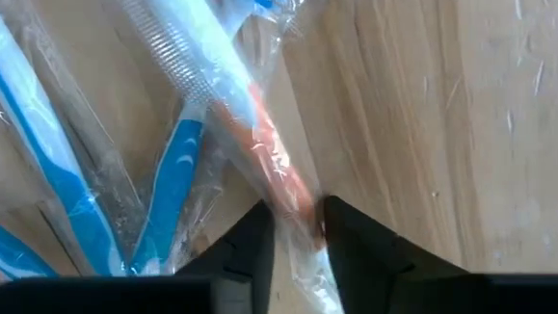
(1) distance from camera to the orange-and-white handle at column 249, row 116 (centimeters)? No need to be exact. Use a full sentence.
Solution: In this image, the depth of the orange-and-white handle at column 249, row 116 is roughly 9 cm.
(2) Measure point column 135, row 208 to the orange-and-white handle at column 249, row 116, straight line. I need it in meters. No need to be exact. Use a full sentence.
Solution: The orange-and-white handle at column 249, row 116 lies at a distance from point column 135, row 208 of about 0.05 m.
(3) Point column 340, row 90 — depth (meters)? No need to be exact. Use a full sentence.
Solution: Along the camera's viewing axis, point column 340, row 90 is 0.09 m out.
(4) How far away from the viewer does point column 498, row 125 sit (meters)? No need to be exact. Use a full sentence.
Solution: The distance from the camera to point column 498, row 125 is 0.09 m.
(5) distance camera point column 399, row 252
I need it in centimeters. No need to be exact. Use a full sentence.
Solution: Point column 399, row 252 sits 7 cm from the camera.
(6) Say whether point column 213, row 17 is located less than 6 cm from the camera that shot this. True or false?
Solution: false
